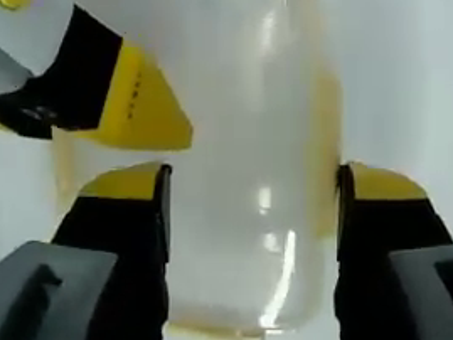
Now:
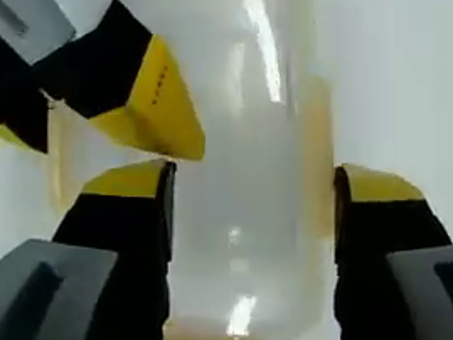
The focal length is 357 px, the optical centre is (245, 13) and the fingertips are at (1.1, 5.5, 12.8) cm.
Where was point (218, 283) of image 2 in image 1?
[224, 267]
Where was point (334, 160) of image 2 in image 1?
[340, 156]
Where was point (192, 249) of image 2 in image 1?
[201, 232]
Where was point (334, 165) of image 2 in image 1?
[339, 162]
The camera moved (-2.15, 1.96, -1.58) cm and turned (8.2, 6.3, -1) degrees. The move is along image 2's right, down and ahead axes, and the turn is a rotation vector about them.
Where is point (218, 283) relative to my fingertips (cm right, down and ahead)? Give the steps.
Match in image 1: (224, 267)
Lens distortion: noticeable, but triangulation still works here
Without the rotation = (224, 267) rotated by (-8.2, -6.3, 1) degrees = (173, 357)
Disparity in y = 357 - 283 = 74 px
Pixels from centre = 357 - 13 = 344 px
Depth = (focal length * move down - pixels from centre * move ahead) / disparity = (357 * 1.96 - 344 * (-1.58)) / 74 = (699.72 - (-543.52)) / 74 = 1243.24 / 74 = 16.8 cm
Right of the camera: about -1.6 cm
Down from the camera: about 16.2 cm
From the fingertips = (right, down, depth) - fingertips = (-1.6, 16.2, 16.8) - (1.1, 5.5, 12.8) = (-2.7, 10.7, 4.0) cm
If I closed now, would that point be between the fingertips? no
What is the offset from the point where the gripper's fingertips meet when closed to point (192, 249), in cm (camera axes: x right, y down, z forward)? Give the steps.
Match in image 1: (201, 232)
Lens distortion: noticeable, but triangulation still works here
Without the rotation = (201, 232) rotated by (-8.2, -6.3, 1) degrees = (148, 315)
Disparity in y = 315 - 249 = 66 px
Pixels from centre = 315 - 13 = 302 px
Depth = (focal length * move down - pixels from centre * move ahead) / disparity = (357 * 1.96 - 302 * (-1.58)) / 66 = (699.72 - (-477.16)) / 66 = 1176.88 / 66 = 17.8 cm
Right of the camera: about -3.2 cm
Down from the camera: about 14.2 cm
From the fingertips = (right, down, depth) - fingertips = (-3.2, 14.2, 17.8) - (1.1, 5.5, 12.8) = (-4.3, 8.7, 5.0) cm
If I closed now, would that point be between the fingertips? no
